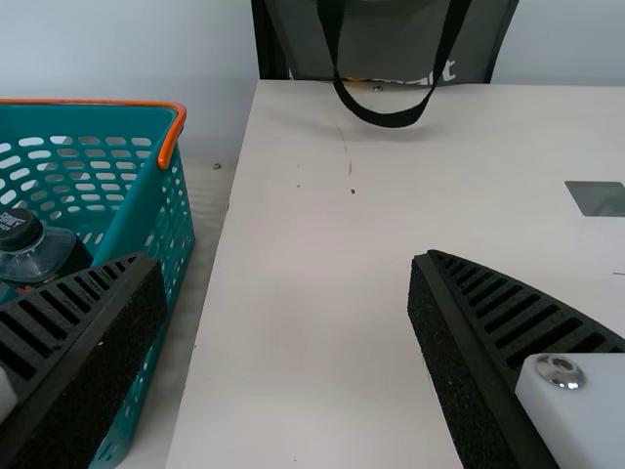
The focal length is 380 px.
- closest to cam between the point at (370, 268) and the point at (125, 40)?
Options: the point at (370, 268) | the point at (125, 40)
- the point at (370, 268)
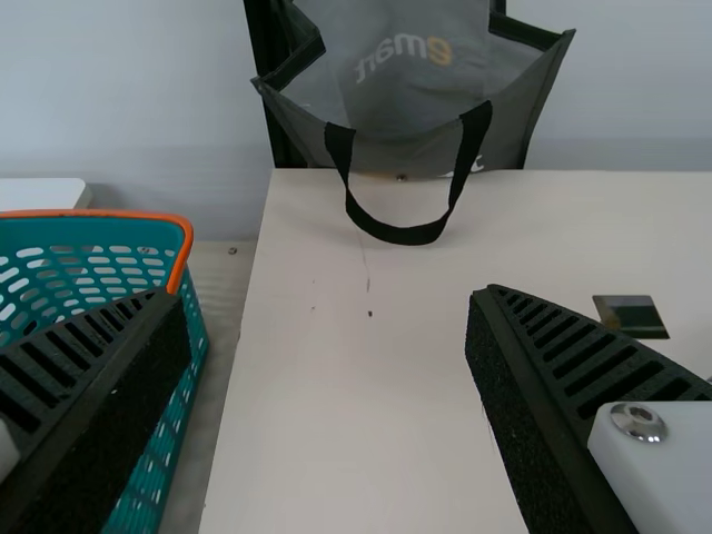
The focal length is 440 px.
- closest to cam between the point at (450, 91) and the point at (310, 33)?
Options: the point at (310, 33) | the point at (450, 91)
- the point at (310, 33)
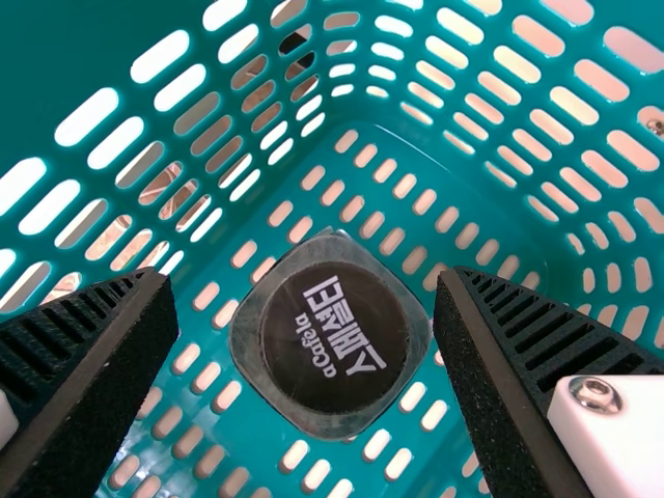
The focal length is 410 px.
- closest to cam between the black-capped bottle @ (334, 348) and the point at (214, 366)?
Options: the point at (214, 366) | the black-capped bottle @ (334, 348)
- the black-capped bottle @ (334, 348)
